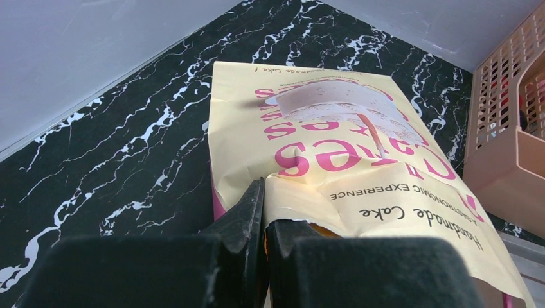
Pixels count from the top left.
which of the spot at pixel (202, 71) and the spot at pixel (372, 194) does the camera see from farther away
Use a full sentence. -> For the spot at pixel (202, 71) versus the spot at pixel (372, 194), the deeper object is the spot at pixel (202, 71).
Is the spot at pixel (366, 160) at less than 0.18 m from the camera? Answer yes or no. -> Yes.
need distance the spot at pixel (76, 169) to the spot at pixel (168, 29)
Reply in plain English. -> Straight-line distance, the spot at pixel (76, 169) to the spot at pixel (168, 29): 0.286 m.
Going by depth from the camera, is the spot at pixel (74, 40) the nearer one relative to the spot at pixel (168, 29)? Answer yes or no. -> Yes.
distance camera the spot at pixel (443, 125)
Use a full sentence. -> The distance from the camera to the spot at pixel (443, 125) is 0.450 m.
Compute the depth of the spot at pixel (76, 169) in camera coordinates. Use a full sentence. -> The photo places the spot at pixel (76, 169) at a depth of 0.325 m.
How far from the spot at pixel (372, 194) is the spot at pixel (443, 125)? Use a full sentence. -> Taking depth into account, the spot at pixel (443, 125) and the spot at pixel (372, 194) are 0.410 m apart.
